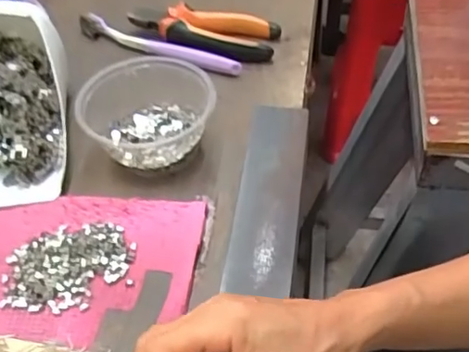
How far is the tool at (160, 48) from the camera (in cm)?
55.6
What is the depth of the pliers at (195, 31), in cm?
56.4
